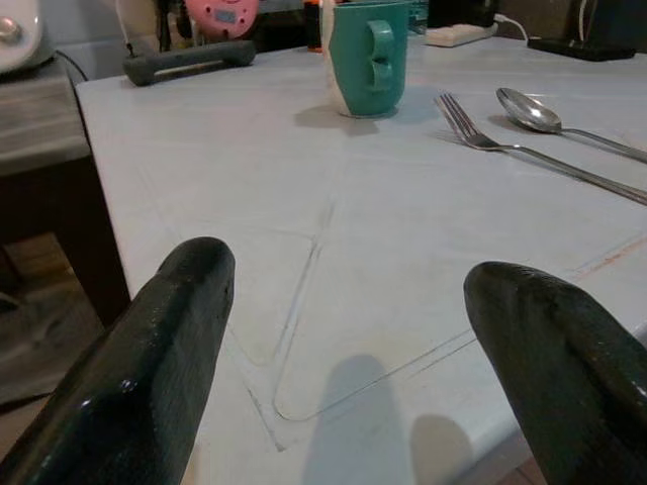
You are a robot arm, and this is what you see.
**Question:** Quick check: how far is the spot at <474, 30> from the spot at <27, 314>? Give it in inches. No need to be exact. Leave out the unit.
**Answer:** 42

**Question:** How far is the spot at <22, 15> to the spot at <201, 58>? Give it in inches. No need to be exact. Leave out the unit.
**Answer:** 12

**Question:** What's the z-distance of the spot at <390, 399> from the camera? Give it in inches. No need to be exact. Leave out the unit.
**Answer:** 5

**Question:** is the camera less than 6 inches away from the spot at <523, 179>
Yes or no?
**Answer:** No

**Question:** I want to know how far the spot at <27, 314> is from the camera. Give it in inches. No need to be exact. Leave out the unit.
**Answer:** 34

**Question:** Give me the depth of the spot at <22, 15>. Give it in inches. No need to be exact. Leave out the unit.
**Answer:** 25

**Question:** I want the one farther from the camera, the spot at <201, 58> or the spot at <474, 30>.
**Answer:** spot at <474, 30>

**Question:** Let me know the depth of the spot at <398, 122>. Give it in inches. No need to be exact. Leave out the unit.
**Answer:** 15

